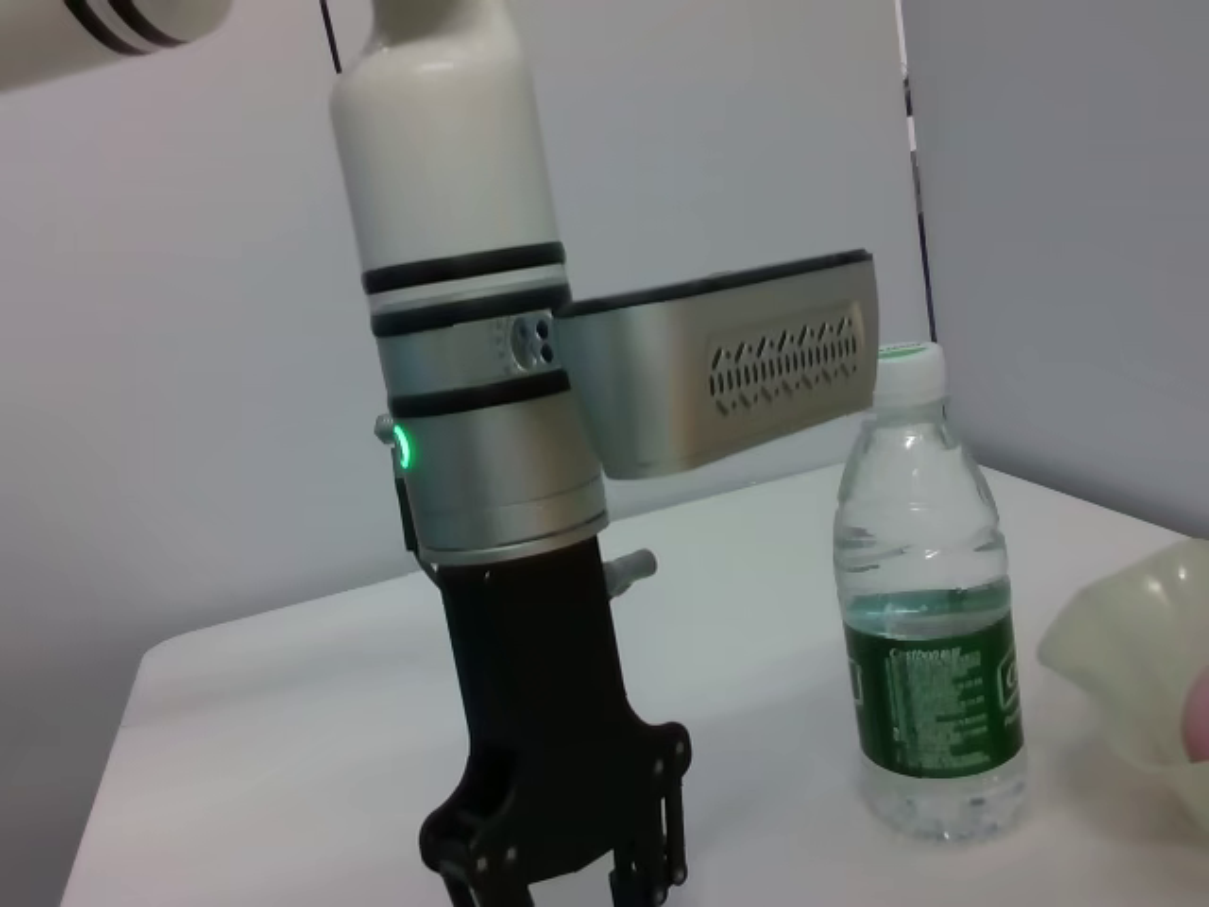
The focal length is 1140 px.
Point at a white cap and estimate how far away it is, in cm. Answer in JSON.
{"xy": [909, 367], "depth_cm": 37.9}
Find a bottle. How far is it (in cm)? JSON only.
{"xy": [920, 552], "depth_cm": 38.8}
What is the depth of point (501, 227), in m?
0.297
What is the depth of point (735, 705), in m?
0.543
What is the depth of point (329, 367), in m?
0.797
